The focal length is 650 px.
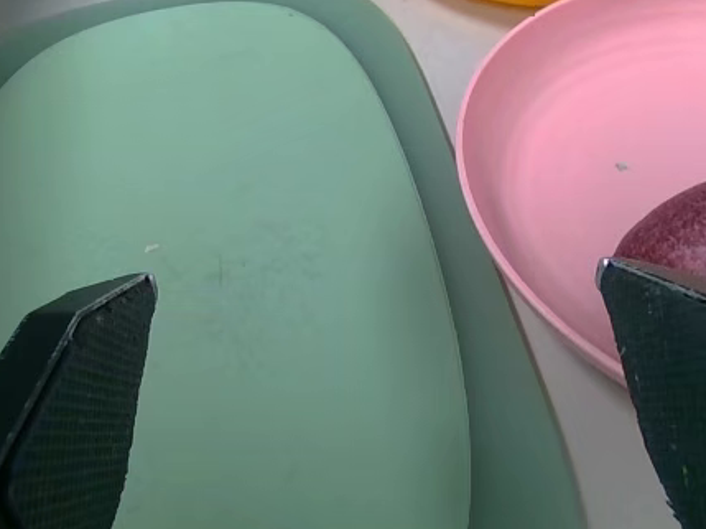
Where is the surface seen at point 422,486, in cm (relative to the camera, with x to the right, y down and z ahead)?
(1.8, 5.7, 16.9)

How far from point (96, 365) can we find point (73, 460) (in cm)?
1.2

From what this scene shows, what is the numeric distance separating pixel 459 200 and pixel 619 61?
97 millimetres

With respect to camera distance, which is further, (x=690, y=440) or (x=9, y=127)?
(x=9, y=127)

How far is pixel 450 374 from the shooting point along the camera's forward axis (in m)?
0.19

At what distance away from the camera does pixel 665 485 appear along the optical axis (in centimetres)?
8.7

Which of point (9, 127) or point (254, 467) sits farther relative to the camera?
point (9, 127)

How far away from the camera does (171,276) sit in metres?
0.21

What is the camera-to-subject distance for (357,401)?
7.27 inches

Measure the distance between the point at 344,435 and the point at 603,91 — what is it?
0.17 meters

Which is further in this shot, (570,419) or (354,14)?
(354,14)

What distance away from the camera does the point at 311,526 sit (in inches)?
6.51

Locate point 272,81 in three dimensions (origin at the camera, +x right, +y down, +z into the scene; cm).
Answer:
(-3.4, -7.6, 26.6)

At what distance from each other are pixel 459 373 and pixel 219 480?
0.239 feet

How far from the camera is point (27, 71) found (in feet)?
0.92

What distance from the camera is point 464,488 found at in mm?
168

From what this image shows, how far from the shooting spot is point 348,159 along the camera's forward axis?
0.785 ft

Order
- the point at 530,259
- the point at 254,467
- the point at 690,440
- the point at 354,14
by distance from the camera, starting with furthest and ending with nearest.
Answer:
the point at 354,14 → the point at 530,259 → the point at 254,467 → the point at 690,440

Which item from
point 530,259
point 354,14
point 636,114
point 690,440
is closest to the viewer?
point 690,440

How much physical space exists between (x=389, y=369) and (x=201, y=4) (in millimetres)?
208

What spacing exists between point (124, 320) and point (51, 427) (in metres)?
0.03

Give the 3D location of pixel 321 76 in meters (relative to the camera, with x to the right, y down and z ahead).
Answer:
(-0.013, -0.078, 0.266)

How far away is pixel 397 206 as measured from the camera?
225 mm
